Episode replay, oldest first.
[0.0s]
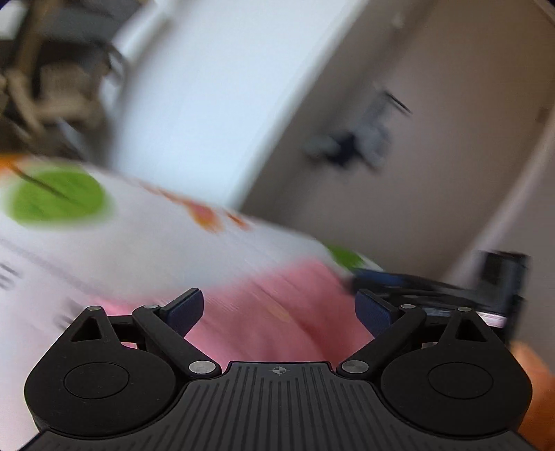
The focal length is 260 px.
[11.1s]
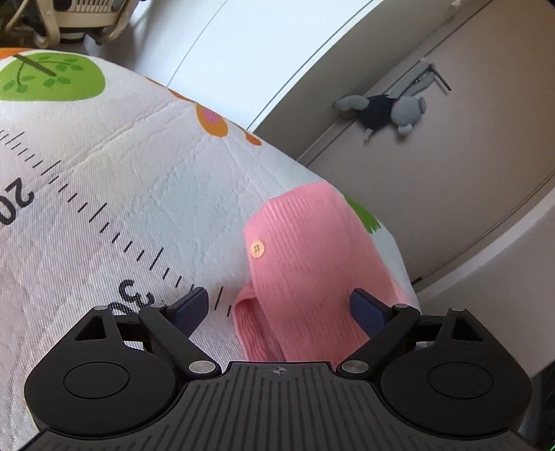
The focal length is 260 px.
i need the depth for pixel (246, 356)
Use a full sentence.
From where the picture was taken, pixel (246, 356) is about 14.1 cm away.

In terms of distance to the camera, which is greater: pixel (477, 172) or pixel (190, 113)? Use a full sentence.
Out of pixel (477, 172) and pixel (190, 113), the one further from the camera is pixel (477, 172).

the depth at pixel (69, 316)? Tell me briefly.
Pixel (69, 316) lies at roughly 8.7 cm from the camera.

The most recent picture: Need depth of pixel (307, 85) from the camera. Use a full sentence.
Relative to the camera, pixel (307, 85) sits at a depth of 62.0 cm.

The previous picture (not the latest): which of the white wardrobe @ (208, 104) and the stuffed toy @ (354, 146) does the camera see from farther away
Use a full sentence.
For the white wardrobe @ (208, 104) versus the stuffed toy @ (354, 146), the deeper object is the stuffed toy.

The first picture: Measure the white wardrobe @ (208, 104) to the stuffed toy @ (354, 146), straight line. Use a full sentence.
In the real scene, the white wardrobe @ (208, 104) and the stuffed toy @ (354, 146) are separated by 60.9 cm, point to point.

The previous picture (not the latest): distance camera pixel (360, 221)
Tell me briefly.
The distance between the lens and pixel (360, 221) is 118.0 cm.

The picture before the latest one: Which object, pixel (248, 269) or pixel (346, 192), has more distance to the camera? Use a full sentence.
Looking at pixel (248, 269) and pixel (346, 192), the one further back is pixel (346, 192).

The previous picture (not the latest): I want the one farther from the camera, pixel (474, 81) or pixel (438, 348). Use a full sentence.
Checking pixel (474, 81) against pixel (438, 348), the farther from the camera turns out to be pixel (474, 81).

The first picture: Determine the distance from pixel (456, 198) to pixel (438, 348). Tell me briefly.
The distance of pixel (456, 198) from pixel (438, 348) is about 121.5 cm.

